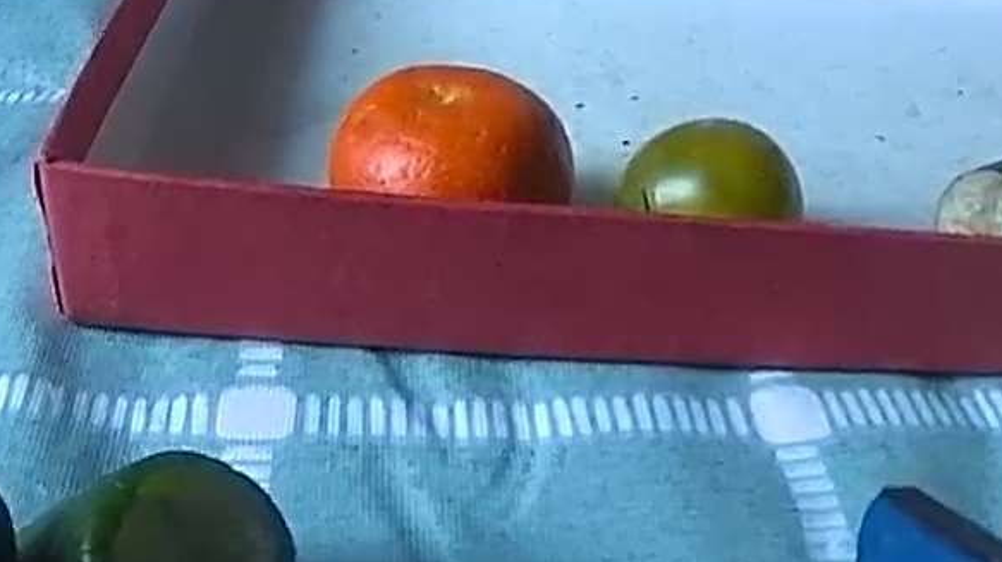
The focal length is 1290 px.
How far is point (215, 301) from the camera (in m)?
0.218
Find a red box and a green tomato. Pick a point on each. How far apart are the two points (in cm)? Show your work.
Red box: at (910, 31), depth: about 34.6 cm
Green tomato: at (700, 164), depth: about 22.3 cm
Gap across the image: about 9.7 cm
Depth gap = 34.6 - 22.3 = 12.3 cm
Straight-line distance = sqrt(gap across the image^2 + depth gap^2) = sqrt(9.7^2 + 12.3^2) = 15.7 cm
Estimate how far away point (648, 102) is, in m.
0.300
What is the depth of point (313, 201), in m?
0.203
